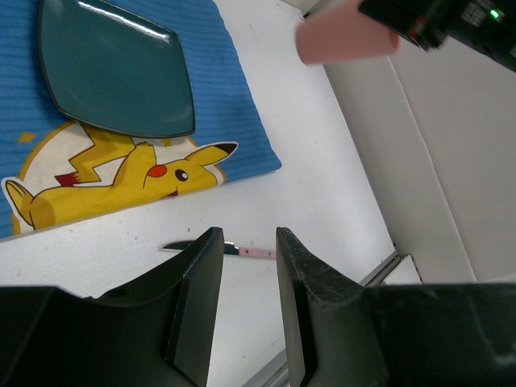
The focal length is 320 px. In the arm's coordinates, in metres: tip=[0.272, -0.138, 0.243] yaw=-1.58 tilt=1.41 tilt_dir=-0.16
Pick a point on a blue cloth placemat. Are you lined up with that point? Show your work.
Blue cloth placemat: at (43, 145)
Spot straight below the gripper: (94, 294)
Offset right in the image ≈ -0.080 m
Offset up in the image ≈ 0.136 m
Image right, in the arm's axes = (cos(yaw), sin(yaw)) = (cos(-1.58), sin(-1.58)) = (-0.009, -1.000)
Image up, in the arm's axes = (-sin(yaw), cos(yaw)) = (1.000, -0.009)
Move = offset right * image right + offset up * image up = -0.080 * (-0.009, -1.000) + 0.136 * (1.000, -0.009) = (0.137, 0.079) m
New position = tip + move = (0.272, -0.138) + (0.137, 0.079) = (0.409, -0.059) m
Distance to move = sqrt(0.137^2 + 0.079^2) = 0.158 m
Lined up (within 0.02 m)? 0.158 >= 0.02, so no
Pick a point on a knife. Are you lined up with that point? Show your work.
Knife: at (230, 249)
Spot straight below the gripper: (94, 294)
Offset right in the image ≈ 0.162 m
Offset up in the image ≈ 0.079 m
Image right, in the arm's axes = (cos(yaw), sin(yaw)) = (cos(-1.58), sin(-1.58)) = (-0.009, -1.000)
Image up, in the arm's axes = (-sin(yaw), cos(yaw)) = (1.000, -0.009)
Move = offset right * image right + offset up * image up = 0.162 * (-0.009, -1.000) + 0.079 * (1.000, -0.009) = (0.078, -0.163) m
New position = tip + move = (0.272, -0.138) + (0.078, -0.163) = (0.350, -0.301) m
Distance to move = sqrt(0.078^2 + (-0.163)^2) = 0.181 m
Lined up (within 0.02 m)? 0.181 >= 0.02, so no
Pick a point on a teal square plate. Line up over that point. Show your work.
Teal square plate: at (114, 64)
Spot straight below the gripper: (94, 294)
Offset right in the image ≈ -0.042 m (measured parallel to the ground, though from here the point appears right of the landing spot)
Offset up in the image ≈ 0.268 m
Image right, in the arm's axes = (cos(yaw), sin(yaw)) = (cos(-1.58), sin(-1.58)) = (-0.009, -1.000)
Image up, in the arm's axes = (-sin(yaw), cos(yaw)) = (1.000, -0.009)
Move = offset right * image right + offset up * image up = -0.042 * (-0.009, -1.000) + 0.268 * (1.000, -0.009) = (0.268, 0.040) m
New position = tip + move = (0.272, -0.138) + (0.268, 0.040) = (0.540, -0.098) m
Distance to move = sqrt(0.268^2 + 0.040^2) = 0.271 m
Lined up already (within 0.02 m)? 0.271 >= 0.02, so no
